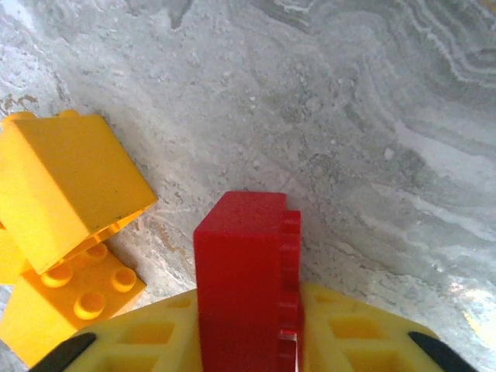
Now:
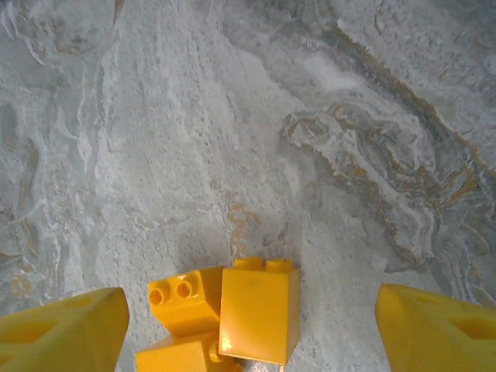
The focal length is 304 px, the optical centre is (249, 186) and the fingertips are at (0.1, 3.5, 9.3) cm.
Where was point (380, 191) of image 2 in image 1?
out of view
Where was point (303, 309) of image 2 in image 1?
[136, 156]
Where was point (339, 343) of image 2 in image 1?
[192, 163]
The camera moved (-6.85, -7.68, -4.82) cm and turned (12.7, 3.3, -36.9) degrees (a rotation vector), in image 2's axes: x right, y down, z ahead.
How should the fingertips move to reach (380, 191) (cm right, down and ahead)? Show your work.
In image 1: out of view, so can't triangulate
Depth: about 15.6 cm
Right of the camera = (x - centre x) * depth / focal length = (380 - 249) * 15.6 / 304 = 6.7 cm
Down from the camera = (y - centre y) * depth / focal length = (191 - 186) * 15.6 / 304 = 0.3 cm
From the fingertips = (right, down, depth) - fingertips = (6.7, 0.3, 15.6) - (0.1, 3.5, 9.3) = (6.6, -3.2, 6.3) cm
Between the fingers? no
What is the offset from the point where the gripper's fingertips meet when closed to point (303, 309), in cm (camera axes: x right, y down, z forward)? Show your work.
In image 1: (136, 156)
Lens distortion: small
Corrected for the turn = (136, 156) rotated by (-12.7, -3.3, 36.9) degrees = (140, 152)
Shift in x = 140 - 303 = -163 px
Pixels from centre = 140 - 249 = -109 px
Depth = (focal length * move right - pixels from centre * move ahead) / shift = (304 * (-6.85) - (-109) * (-4.82)) / (-163) = (-2082.4 - 525.38) / (-163) = -2607.78 / (-163) = 16.0 cm
Right of the camera = (x - centre x) * depth / focal length = (303 - 249) * 16.0 / 304 = 2.8 cm
Down from the camera = (y - centre y) * depth / focal length = (309 - 186) * 16.0 / 304 = 6.5 cm
From the fingertips = (right, down, depth) - fingertips = (2.8, 6.5, 16.0) - (0.1, 3.5, 9.3) = (2.7, 3.0, 6.7) cm
Between the fingers? no
